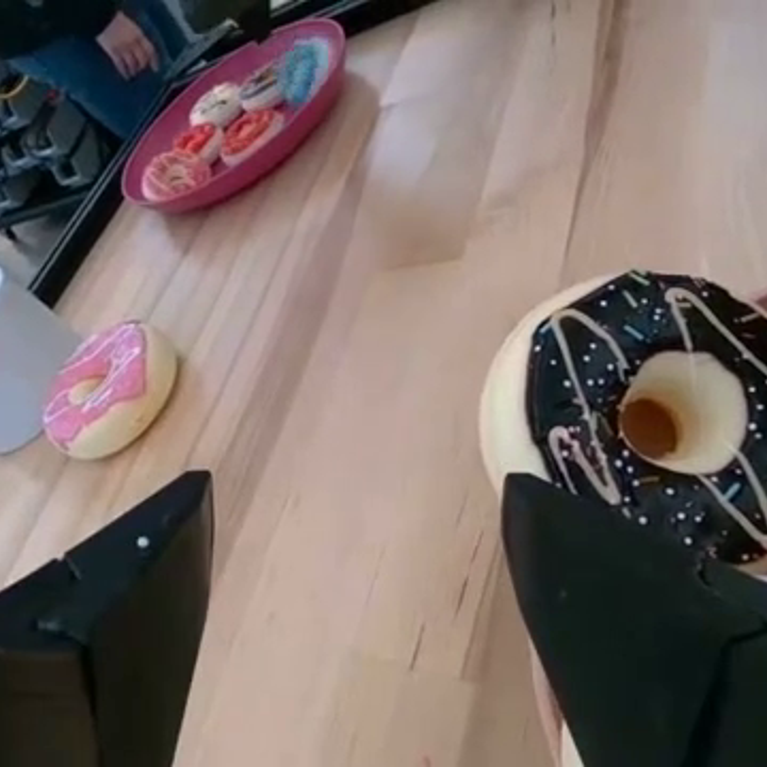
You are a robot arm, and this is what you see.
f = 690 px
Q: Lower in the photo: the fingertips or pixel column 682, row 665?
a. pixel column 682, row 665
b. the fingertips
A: a
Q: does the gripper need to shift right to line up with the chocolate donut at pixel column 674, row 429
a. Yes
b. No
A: a
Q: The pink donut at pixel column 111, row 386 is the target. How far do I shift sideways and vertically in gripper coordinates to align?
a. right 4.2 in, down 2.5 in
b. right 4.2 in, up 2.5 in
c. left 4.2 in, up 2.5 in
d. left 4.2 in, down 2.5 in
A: d
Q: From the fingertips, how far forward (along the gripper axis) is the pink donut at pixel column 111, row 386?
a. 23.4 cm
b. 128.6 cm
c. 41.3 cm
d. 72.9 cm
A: a
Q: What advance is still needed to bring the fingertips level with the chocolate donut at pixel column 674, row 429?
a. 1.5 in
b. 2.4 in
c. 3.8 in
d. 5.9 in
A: b
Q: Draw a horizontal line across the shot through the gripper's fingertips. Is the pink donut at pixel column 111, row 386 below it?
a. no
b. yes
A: a
